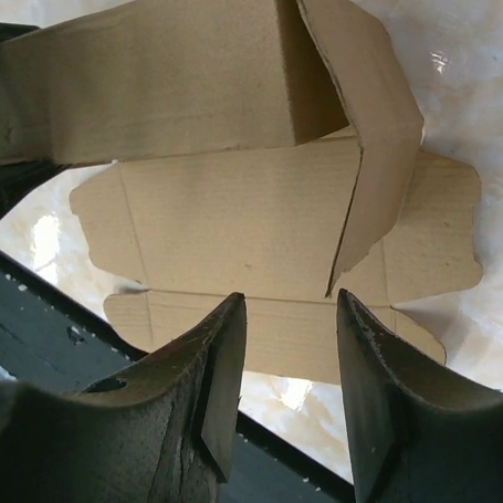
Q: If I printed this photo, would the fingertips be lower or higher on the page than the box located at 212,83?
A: lower
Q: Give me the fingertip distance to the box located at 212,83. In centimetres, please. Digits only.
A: 7.5
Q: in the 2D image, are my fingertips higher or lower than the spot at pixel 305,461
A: higher
